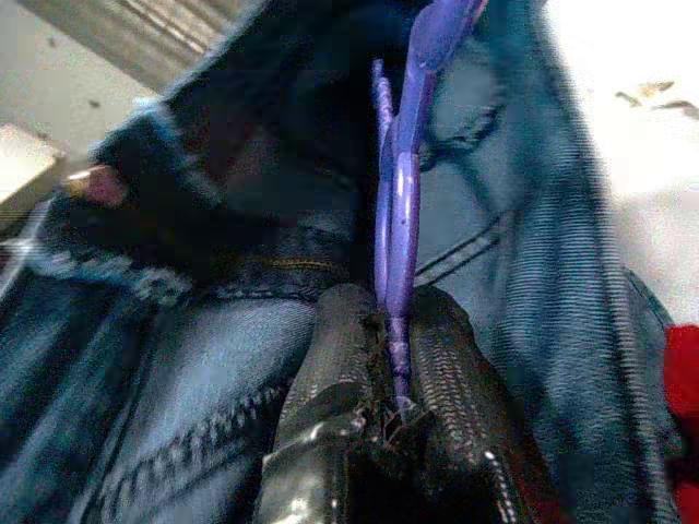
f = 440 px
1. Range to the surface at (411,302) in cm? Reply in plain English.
From the look of it, the surface at (411,302) is 7.8 cm from the camera.
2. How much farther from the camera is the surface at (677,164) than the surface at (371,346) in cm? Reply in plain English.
From the camera, the surface at (677,164) is more distant than the surface at (371,346) by 14.5 cm.
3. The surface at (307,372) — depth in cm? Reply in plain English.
The z-distance from the camera to the surface at (307,372) is 6.5 cm.
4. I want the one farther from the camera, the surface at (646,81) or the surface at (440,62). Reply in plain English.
Between the surface at (646,81) and the surface at (440,62), the more distant from the lens is the surface at (646,81).
